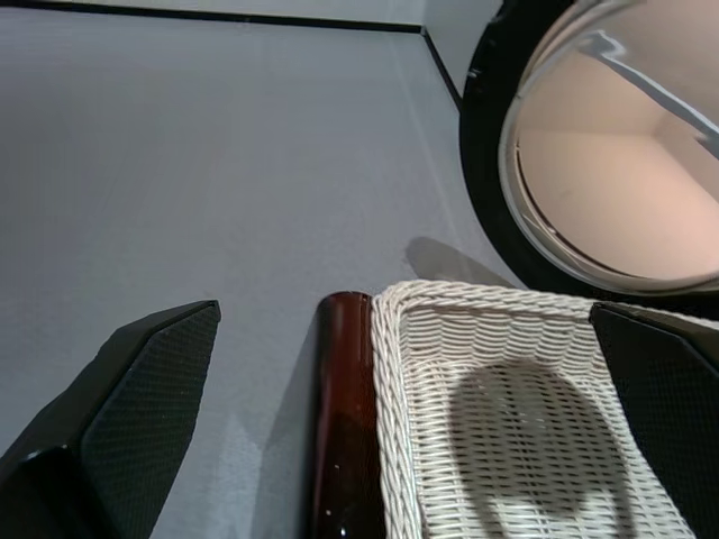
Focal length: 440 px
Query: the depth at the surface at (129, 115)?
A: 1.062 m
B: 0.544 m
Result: A
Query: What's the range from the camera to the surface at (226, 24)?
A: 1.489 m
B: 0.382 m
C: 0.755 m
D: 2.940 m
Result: A
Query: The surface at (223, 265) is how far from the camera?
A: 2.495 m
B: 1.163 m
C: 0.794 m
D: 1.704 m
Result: C
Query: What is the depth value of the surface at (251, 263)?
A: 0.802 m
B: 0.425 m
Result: A
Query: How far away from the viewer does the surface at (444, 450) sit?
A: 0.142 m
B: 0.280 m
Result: B
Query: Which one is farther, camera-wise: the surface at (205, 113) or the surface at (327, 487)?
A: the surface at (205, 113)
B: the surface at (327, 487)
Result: A
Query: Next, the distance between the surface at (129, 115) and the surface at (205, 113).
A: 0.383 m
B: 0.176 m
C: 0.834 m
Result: B
